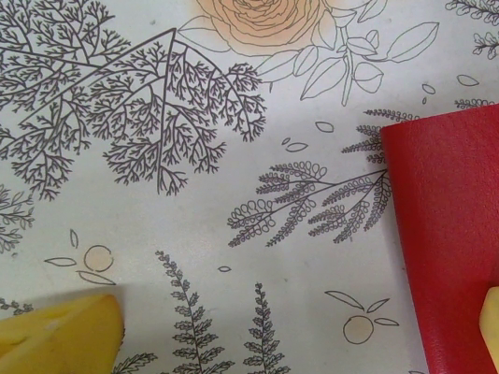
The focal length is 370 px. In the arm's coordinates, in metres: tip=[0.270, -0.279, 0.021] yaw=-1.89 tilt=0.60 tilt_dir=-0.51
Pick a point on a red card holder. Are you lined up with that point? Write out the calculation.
Red card holder: pixel (491, 180)
Where the gripper would land if lowered straight down: (298, 304)
Gap right in the image: about 0.049 m
Gap up in the image: about 0.032 m
Image right, in the arm's axes = (cos(yaw), sin(yaw)) = (cos(-1.89), sin(-1.89)) = (-0.314, -0.949)
Image up, in the arm's axes = (-sin(yaw), cos(yaw)) = (0.949, -0.314)
Move = gap right * image right + gap up * image up = 0.049 * (-0.314, -0.949) + 0.032 * (0.949, -0.314) = (0.015, -0.057) m
Target = tip + move = (0.270, -0.279) + (0.015, -0.057) = (0.285, -0.336) m
Length of the move = sqrt(0.015^2 + (-0.057)^2) = 0.059 m
Lined up (within 0.02 m)? 0.059 >= 0.02, so no
